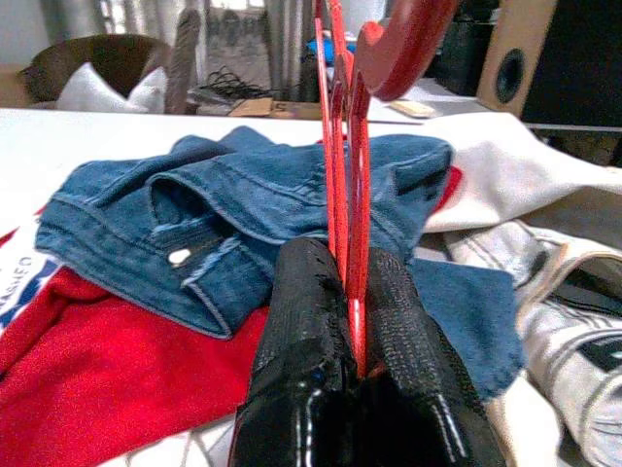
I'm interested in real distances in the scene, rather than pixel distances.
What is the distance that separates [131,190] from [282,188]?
0.100 meters

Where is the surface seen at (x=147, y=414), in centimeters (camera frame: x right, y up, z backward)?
(-7.0, -8.2, -17.3)

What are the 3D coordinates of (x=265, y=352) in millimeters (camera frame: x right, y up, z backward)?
(-7, -20, -62)

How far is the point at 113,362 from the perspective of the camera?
0.191m

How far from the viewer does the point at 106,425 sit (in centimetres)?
16.7

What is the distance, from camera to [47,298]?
8.06 inches

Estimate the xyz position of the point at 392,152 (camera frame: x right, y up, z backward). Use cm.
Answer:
(4.6, 4.2, -21.8)

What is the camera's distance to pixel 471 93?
42.14 inches

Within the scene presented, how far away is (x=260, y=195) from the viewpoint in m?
0.205

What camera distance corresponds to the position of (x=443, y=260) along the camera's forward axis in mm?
334

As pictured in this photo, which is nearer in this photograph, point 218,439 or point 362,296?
point 362,296

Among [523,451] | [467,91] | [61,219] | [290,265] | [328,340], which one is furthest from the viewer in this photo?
[467,91]

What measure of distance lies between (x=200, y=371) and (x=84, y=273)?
85mm

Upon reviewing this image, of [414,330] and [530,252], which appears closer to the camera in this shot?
[414,330]

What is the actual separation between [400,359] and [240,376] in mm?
157

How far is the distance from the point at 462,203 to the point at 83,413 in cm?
28.4

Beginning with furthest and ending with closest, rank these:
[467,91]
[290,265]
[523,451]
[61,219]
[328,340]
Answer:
[467,91] → [61,219] → [523,451] → [290,265] → [328,340]

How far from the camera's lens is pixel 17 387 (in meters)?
0.180

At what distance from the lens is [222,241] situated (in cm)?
22.0

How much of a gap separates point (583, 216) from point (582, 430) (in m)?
0.151

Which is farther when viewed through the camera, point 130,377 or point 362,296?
point 130,377

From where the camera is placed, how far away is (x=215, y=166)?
0.725ft

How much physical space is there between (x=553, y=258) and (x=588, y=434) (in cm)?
8.7
